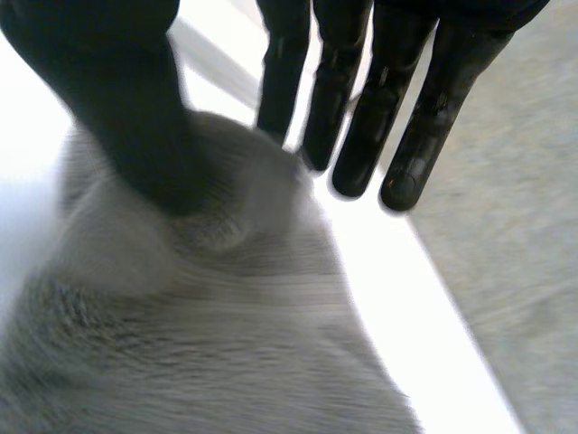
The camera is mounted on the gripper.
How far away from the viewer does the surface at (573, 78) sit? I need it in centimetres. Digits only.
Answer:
58.3
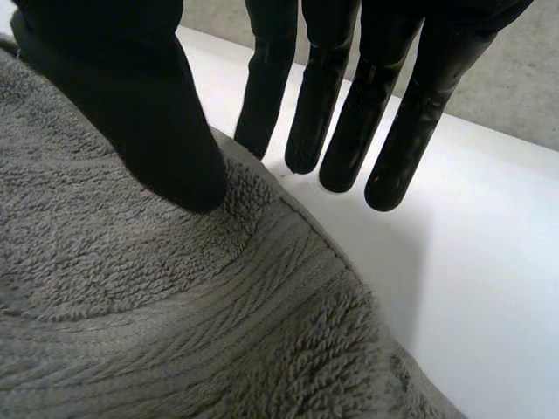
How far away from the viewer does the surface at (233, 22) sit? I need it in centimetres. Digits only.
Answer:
59.8
